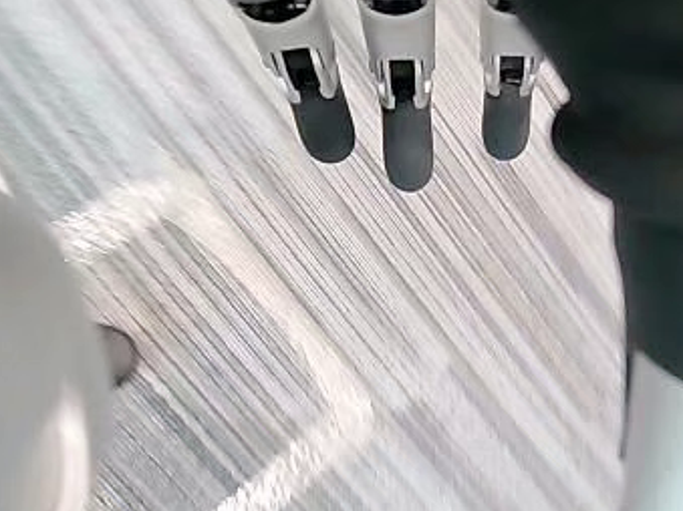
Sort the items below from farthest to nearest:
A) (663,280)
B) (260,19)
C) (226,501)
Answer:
(226,501) > (260,19) > (663,280)

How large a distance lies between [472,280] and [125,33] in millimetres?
384

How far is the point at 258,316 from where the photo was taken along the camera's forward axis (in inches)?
21.67

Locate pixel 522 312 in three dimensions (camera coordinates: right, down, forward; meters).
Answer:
(0.195, 0.061, 0.633)

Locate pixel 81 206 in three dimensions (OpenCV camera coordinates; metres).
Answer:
(-0.200, -0.039, 0.518)

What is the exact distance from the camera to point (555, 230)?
2.161ft

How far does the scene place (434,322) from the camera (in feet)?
1.968

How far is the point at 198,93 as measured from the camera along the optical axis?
0.558 metres

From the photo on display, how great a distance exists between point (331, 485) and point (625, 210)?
542 mm

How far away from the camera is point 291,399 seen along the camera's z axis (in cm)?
54.9

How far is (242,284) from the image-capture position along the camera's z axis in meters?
0.549

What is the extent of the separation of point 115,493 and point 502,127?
45.0cm

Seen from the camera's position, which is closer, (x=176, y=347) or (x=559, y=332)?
(x=176, y=347)

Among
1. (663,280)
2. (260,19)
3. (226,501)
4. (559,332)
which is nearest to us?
(663,280)

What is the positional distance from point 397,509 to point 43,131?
0.438 metres

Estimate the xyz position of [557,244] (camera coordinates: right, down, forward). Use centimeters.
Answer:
(24.2, -1.4, 65.7)

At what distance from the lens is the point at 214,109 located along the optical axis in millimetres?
561

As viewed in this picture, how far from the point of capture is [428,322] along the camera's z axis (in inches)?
23.56

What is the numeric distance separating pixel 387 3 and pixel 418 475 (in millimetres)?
518

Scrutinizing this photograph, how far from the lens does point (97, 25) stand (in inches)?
21.24

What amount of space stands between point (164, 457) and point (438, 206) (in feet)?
1.105

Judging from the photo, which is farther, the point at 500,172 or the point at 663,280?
the point at 500,172

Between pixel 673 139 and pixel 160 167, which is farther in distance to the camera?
pixel 160 167
